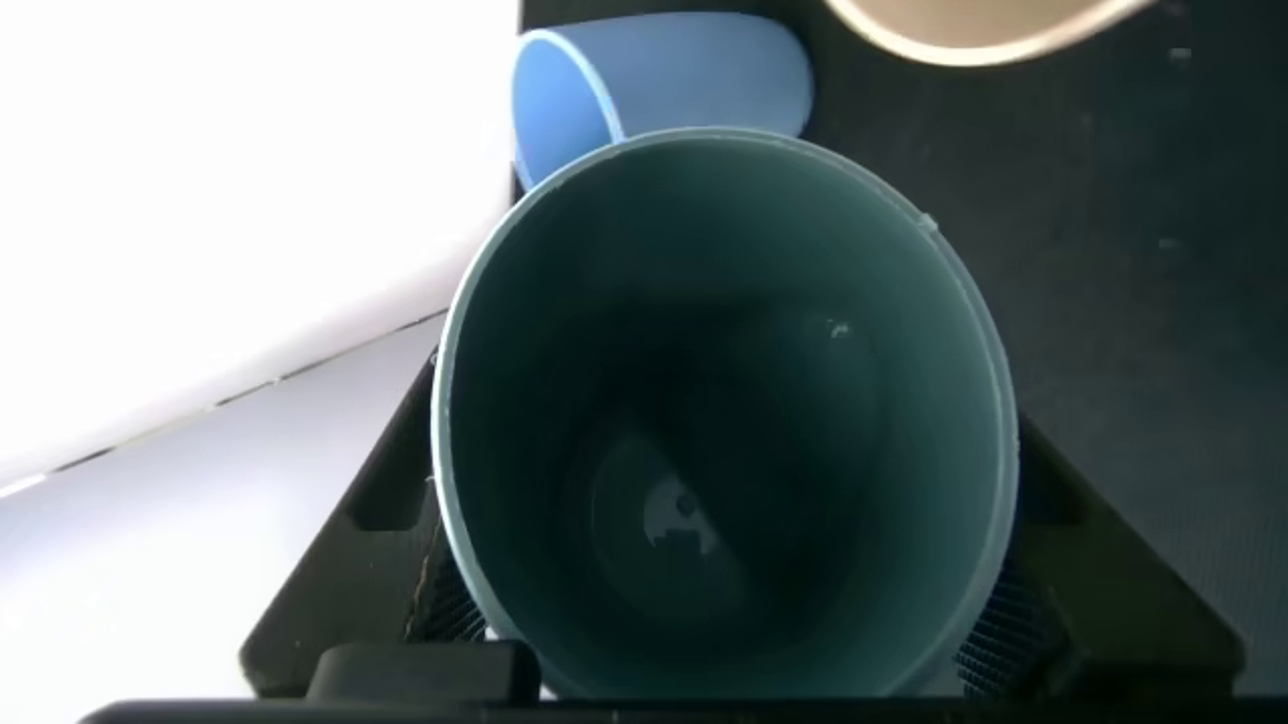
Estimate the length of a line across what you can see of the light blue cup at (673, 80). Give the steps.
Physical size ≈ 11.3 cm
Endpoints: (515, 112), (805, 55)
Apparent size = sqrt((805 - 515)^2 + (112 - 55)^2) = 296 px
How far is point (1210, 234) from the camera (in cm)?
16.7
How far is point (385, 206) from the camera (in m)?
0.492
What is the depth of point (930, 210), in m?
0.230
